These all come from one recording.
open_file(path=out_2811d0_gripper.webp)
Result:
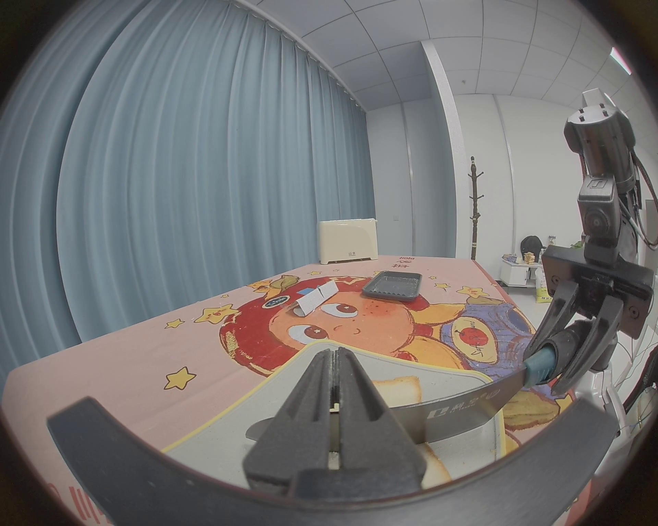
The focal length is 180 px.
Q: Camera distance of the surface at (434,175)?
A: It's about 2.219 metres away.
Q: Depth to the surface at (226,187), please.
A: Maybe 0.824 metres.
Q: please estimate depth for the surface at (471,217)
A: Roughly 1.870 metres.
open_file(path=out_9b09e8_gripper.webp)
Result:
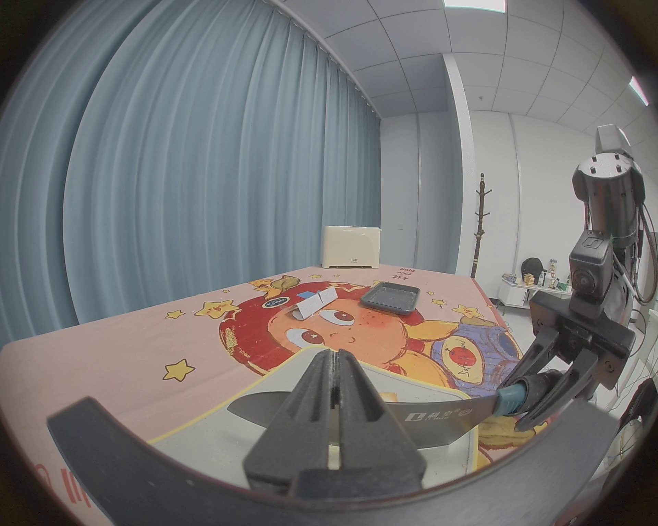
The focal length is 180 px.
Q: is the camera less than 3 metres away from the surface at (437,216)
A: Yes.
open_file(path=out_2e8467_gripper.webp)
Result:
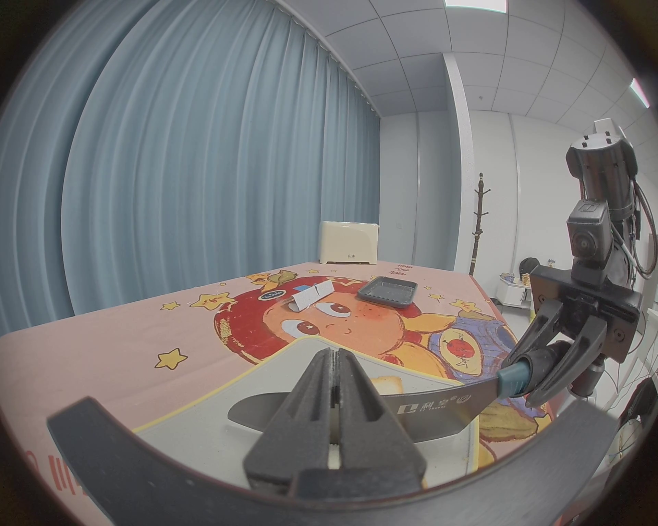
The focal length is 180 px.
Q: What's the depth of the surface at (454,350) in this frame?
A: Looks like 0.182 metres.
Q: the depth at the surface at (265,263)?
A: Estimated at 1.105 metres.
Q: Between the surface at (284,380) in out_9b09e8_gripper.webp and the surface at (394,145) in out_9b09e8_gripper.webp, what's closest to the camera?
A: The surface at (284,380) in out_9b09e8_gripper.webp is in front.
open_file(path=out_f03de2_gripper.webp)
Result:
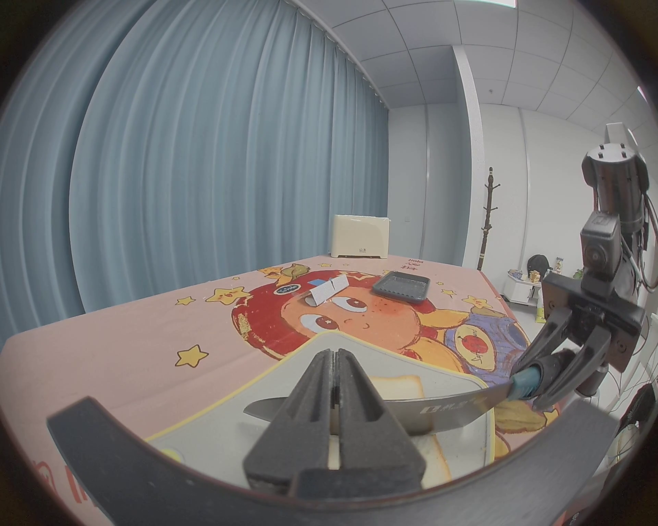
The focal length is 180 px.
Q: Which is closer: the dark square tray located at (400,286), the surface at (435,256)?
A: Going with the dark square tray located at (400,286).
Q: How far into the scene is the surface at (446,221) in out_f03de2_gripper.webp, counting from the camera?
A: The camera is 2.283 metres from the surface at (446,221) in out_f03de2_gripper.webp.
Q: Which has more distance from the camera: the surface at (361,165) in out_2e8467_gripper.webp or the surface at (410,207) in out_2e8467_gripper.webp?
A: The farther one is the surface at (410,207) in out_2e8467_gripper.webp.
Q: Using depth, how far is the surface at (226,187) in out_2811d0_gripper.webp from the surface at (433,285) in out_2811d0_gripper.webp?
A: Estimated: 1.006 metres.
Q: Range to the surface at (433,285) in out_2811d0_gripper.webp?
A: Estimated at 0.361 metres.
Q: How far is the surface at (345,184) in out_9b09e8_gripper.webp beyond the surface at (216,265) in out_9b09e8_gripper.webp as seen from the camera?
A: The surface at (345,184) in out_9b09e8_gripper.webp is 0.963 metres farther back.
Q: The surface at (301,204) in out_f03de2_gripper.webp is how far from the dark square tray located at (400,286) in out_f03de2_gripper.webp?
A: Close to 1.041 metres.
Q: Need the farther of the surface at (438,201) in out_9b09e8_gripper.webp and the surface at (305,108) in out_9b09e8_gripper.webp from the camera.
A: The surface at (438,201) in out_9b09e8_gripper.webp is the farther one.
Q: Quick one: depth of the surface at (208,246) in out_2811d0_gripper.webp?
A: The camera is 0.781 metres from the surface at (208,246) in out_2811d0_gripper.webp.
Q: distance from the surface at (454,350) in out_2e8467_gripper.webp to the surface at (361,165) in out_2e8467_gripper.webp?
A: Looks like 2.339 metres.
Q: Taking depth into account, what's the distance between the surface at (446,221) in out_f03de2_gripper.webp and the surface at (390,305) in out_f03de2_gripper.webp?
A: I'd say 2.646 metres.
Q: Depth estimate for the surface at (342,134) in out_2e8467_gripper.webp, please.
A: It's about 1.604 metres away.
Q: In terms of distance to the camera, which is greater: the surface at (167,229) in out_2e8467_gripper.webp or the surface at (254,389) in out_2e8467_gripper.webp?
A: The surface at (167,229) in out_2e8467_gripper.webp sits farther back.
